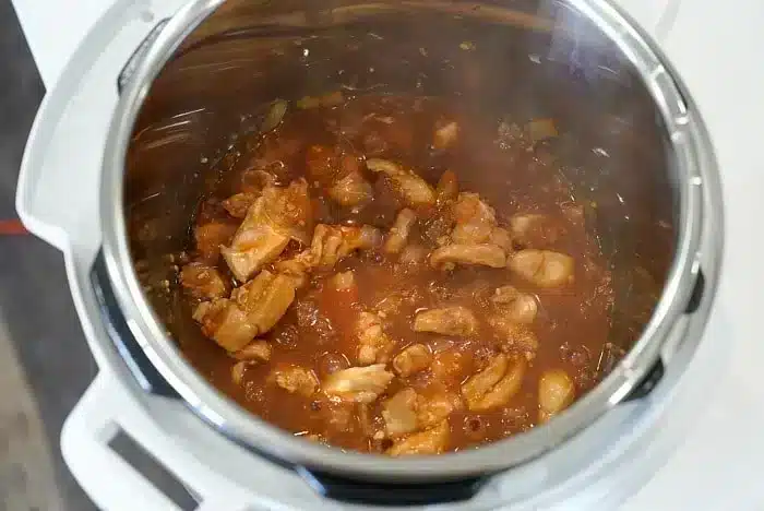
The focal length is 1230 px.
End to end, the chicken piece @ (331, 248) spans about 5 centimetres.
In reality, the food in pot is 20 centimetres wide.
To fit around the chicken piece @ (331, 248), the fingers should spread 2 centimetres.
In the real scene, the food in pot @ (395, 277) and the chicken piece @ (331, 248) are separated by 3 centimetres, point to point.
